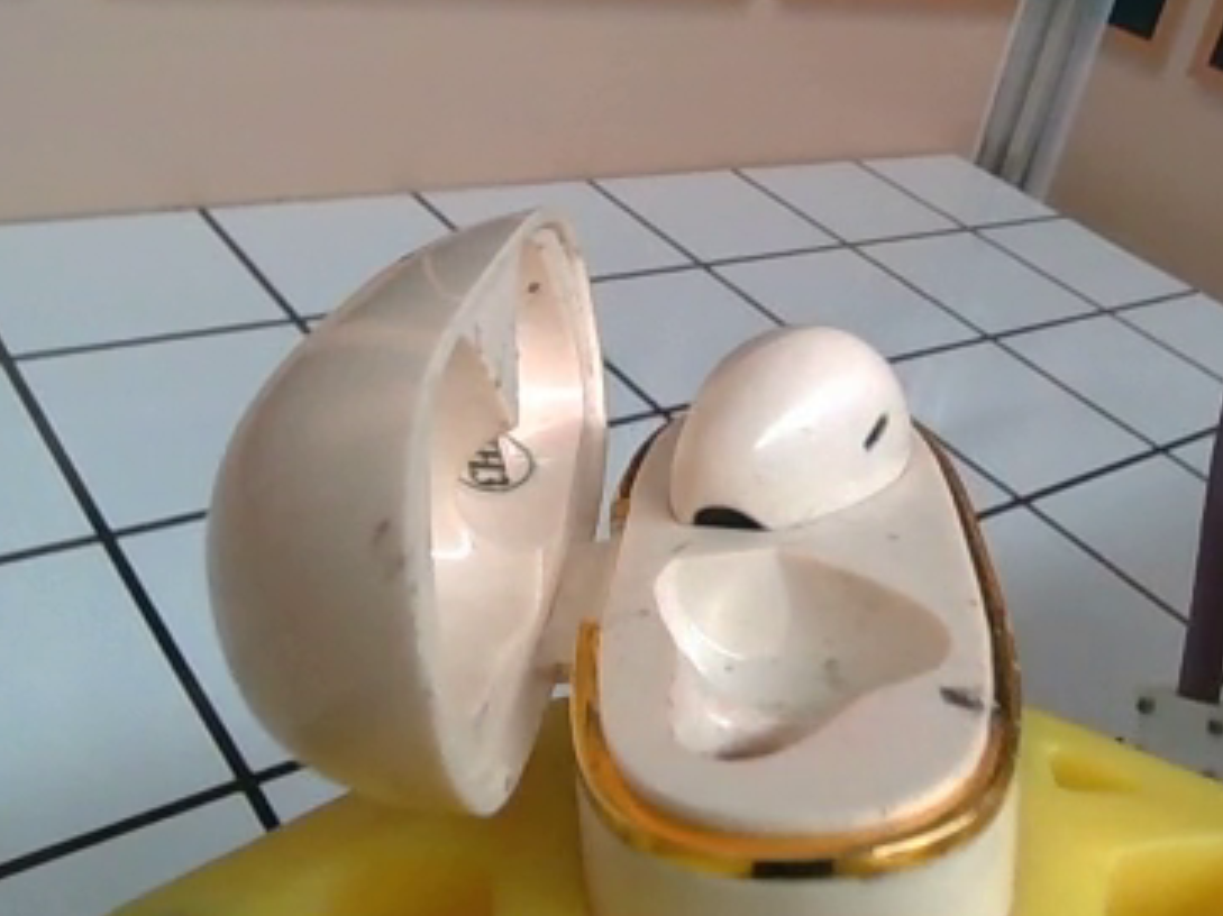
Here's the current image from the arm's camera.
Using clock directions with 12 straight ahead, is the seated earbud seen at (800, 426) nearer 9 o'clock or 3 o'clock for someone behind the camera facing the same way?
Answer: 3 o'clock
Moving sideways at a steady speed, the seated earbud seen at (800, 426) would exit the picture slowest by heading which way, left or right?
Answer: left
